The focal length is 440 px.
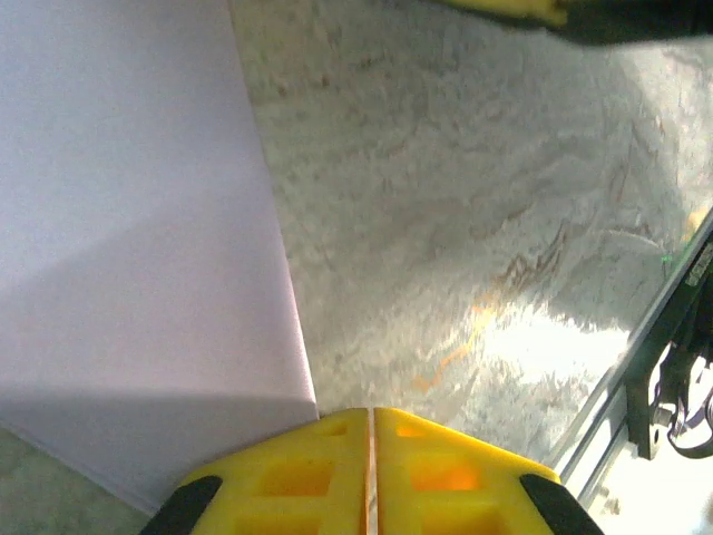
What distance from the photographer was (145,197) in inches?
2.29

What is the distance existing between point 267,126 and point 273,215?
0.046 feet

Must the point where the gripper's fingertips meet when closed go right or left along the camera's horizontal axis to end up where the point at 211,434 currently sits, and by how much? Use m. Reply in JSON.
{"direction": "left", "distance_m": 0.025}

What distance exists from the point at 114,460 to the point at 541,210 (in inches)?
4.76

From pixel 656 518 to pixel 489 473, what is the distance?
1.136ft

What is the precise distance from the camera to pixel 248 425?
0.074 meters

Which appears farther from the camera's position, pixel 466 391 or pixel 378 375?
pixel 466 391

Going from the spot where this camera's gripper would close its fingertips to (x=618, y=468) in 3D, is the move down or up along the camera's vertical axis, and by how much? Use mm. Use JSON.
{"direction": "down", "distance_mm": 71}

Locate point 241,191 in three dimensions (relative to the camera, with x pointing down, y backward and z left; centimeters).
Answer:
(-1.2, -6.7, 1.8)

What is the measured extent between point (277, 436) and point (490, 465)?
0.119ft

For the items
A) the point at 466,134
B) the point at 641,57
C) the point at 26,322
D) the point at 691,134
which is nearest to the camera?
the point at 26,322

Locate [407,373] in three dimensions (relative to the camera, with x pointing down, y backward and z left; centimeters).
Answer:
(2.5, -10.2, -1.1)

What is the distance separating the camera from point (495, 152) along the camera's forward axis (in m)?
0.110

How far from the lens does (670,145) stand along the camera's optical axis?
19.5 centimetres

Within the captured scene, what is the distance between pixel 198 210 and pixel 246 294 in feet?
0.050

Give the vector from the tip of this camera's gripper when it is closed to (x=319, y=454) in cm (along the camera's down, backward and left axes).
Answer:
(-0.5, 2.2, 0.8)

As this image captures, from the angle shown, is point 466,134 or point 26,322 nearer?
point 26,322

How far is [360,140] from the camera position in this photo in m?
0.082

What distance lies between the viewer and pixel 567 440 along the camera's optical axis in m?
0.176

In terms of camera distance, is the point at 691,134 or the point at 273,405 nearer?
the point at 273,405

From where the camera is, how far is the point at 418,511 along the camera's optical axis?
5.6 cm

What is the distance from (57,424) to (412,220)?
70mm

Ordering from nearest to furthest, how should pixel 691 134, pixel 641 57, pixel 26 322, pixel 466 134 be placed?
pixel 26 322 → pixel 466 134 → pixel 641 57 → pixel 691 134

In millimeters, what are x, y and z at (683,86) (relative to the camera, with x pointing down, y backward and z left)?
(-81, -192, -143)

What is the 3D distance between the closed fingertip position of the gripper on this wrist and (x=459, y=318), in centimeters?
3.8

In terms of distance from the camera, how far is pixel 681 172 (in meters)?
0.213

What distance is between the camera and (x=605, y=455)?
8.42 inches
